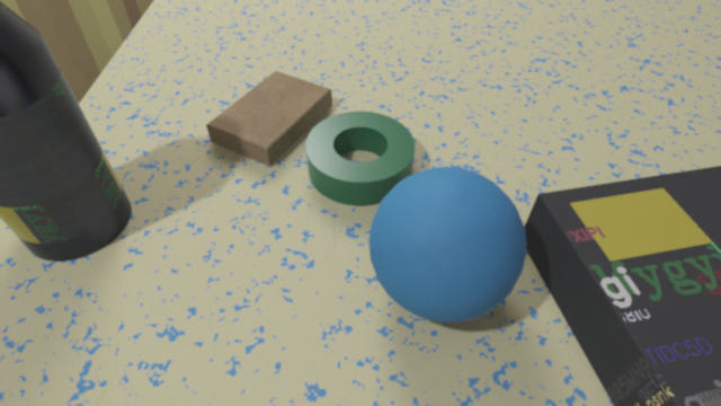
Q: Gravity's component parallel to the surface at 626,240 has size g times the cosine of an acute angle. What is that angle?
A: 90°.
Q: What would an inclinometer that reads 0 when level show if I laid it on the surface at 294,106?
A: 0°.
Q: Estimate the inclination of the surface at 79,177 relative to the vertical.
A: 0°.
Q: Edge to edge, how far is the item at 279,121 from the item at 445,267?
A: 9 centimeters.
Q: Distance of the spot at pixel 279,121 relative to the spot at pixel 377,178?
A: 8 centimeters.
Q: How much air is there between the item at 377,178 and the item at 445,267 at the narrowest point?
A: 3 centimeters.
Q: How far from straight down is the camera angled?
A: 43°.
